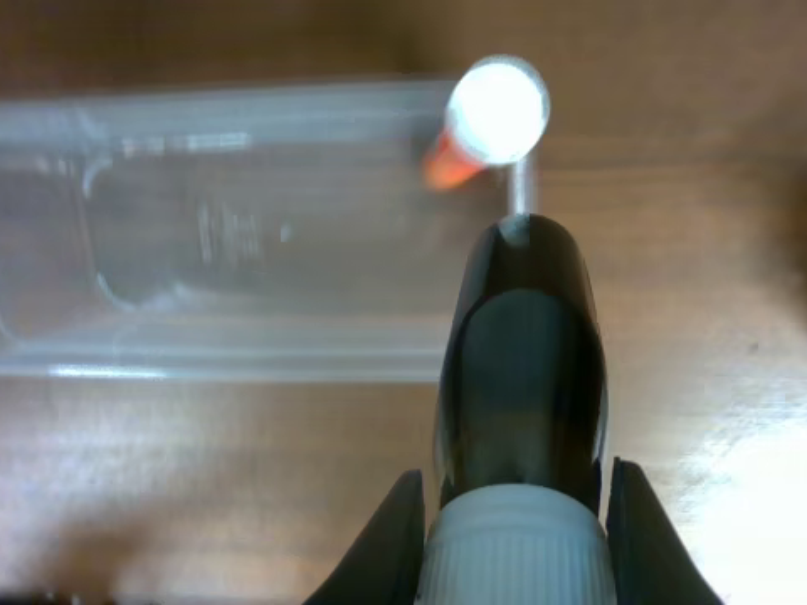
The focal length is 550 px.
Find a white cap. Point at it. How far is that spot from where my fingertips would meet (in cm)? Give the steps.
Where the fingertips would meet: pixel (483, 501), depth ≈ 9.5 cm
White cap: pixel (498, 103), depth ≈ 18.9 cm
Forward = object depth − fingertip depth = 18.9 − 9.5 = 9.4 cm
Right of the fingertips ≈ 0.5 cm
Down from the fingertips ≈ -10.3 cm
Straight-line distance = √(forward² + right² + down²) = √(9.4² + 0.5² + (-10.3)²) = 14.0 cm
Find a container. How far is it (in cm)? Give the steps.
Location: (207, 234)
Edges: (229, 91), (229, 377)
Apparent size = 377 − 91 = 286 px
True size ≈ 18.9 cm
Depth = focal length × true size / apparent size = 550 × 18.9 / 286 = 36.3 cm
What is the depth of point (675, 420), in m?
0.348
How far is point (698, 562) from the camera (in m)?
0.365
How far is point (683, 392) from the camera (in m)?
0.344
